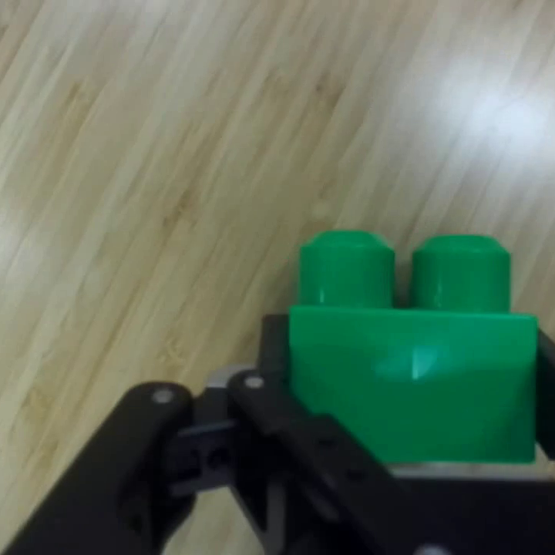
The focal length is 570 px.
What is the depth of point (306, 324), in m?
0.141
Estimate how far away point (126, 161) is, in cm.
17.7
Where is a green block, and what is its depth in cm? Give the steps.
Position in the image: (419, 372)
Opposite edges: (290, 345), (536, 350)
Span in the image = sqrt((536 - 290)^2 + (350 - 345)^2) = 246 px
Actual span ≈ 6.2 cm
Distance from the camera = focal length * actual span / span in the image = 570 * 6.2 / 246 = 14.4 cm
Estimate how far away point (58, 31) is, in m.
0.178
